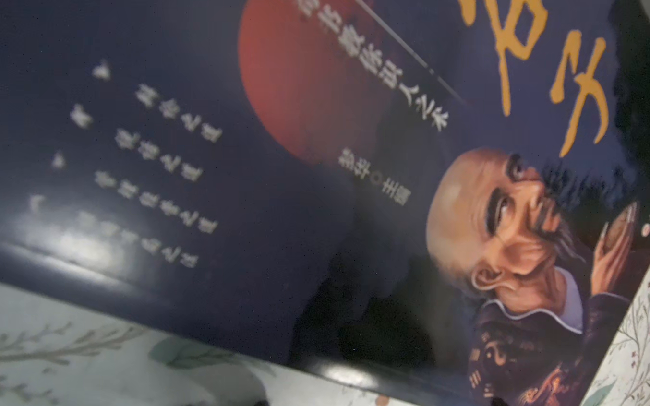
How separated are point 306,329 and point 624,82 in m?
0.13

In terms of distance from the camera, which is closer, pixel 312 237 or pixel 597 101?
pixel 312 237

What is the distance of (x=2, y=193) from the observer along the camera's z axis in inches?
2.58

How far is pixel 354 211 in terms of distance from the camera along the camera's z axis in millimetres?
83

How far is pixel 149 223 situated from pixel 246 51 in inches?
1.50

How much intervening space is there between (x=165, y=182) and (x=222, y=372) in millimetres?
52

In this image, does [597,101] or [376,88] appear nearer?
[376,88]

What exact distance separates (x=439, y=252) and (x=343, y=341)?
0.120 feet

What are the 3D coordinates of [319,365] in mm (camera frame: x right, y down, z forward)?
(-1, 41, 86)

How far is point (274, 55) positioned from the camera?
7.4 centimetres

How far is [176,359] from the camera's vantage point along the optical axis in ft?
0.29

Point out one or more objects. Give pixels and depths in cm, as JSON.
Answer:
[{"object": "navy book", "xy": [214, 144], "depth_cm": 7.3}]

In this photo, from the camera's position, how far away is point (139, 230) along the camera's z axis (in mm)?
71

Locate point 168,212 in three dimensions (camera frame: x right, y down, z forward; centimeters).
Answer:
(-3.1, 0.2, 7.2)

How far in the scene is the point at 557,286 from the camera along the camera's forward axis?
0.11 m

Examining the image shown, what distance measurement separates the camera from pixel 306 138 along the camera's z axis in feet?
0.25

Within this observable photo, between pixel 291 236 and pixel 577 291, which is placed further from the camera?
pixel 577 291

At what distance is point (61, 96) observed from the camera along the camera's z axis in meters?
0.07
